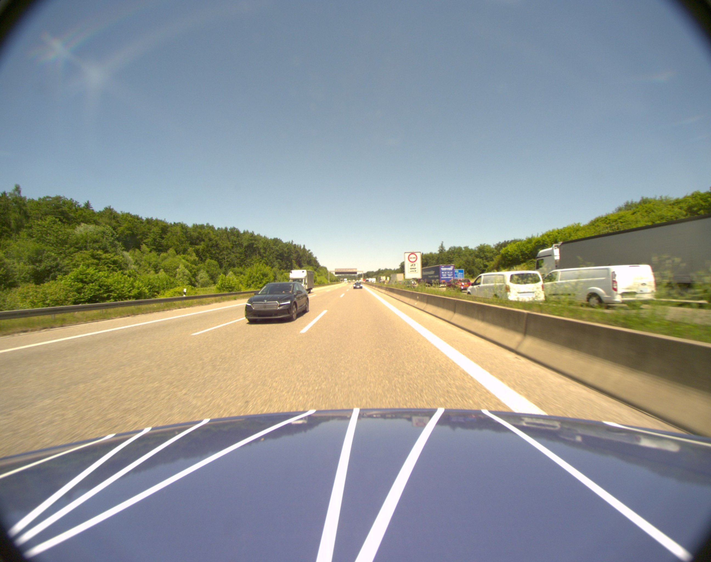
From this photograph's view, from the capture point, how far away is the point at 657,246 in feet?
40.1

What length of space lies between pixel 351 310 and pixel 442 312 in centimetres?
570

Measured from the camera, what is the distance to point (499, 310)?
6649mm

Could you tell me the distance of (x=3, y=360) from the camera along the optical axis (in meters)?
6.13

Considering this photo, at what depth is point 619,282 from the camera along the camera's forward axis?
1060 cm

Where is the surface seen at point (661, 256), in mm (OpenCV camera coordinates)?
(14742, -1320, 12095)

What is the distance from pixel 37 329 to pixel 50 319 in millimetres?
1586

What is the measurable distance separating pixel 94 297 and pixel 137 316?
14.7 metres

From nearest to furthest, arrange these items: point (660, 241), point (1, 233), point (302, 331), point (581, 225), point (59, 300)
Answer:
point (302, 331)
point (660, 241)
point (59, 300)
point (581, 225)
point (1, 233)

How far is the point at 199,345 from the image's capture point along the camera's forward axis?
276 inches

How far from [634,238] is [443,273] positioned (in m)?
29.8

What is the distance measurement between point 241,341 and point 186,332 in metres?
3.20

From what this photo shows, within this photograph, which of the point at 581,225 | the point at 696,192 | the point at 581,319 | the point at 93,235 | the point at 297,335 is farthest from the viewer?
the point at 93,235

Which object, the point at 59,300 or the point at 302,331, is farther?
the point at 59,300

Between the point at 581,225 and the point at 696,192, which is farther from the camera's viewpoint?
the point at 581,225

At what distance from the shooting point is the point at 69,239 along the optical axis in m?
39.1

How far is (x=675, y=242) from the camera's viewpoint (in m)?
11.5

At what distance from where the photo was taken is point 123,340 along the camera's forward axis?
7.94m

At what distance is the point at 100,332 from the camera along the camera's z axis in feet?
31.4

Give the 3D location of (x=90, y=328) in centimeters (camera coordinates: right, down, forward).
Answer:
(-1152, 191, 1079)

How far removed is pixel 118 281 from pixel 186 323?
20339mm

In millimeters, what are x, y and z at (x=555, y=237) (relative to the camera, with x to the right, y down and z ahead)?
(29514, -6823, 37145)

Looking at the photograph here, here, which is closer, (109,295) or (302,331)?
(302,331)
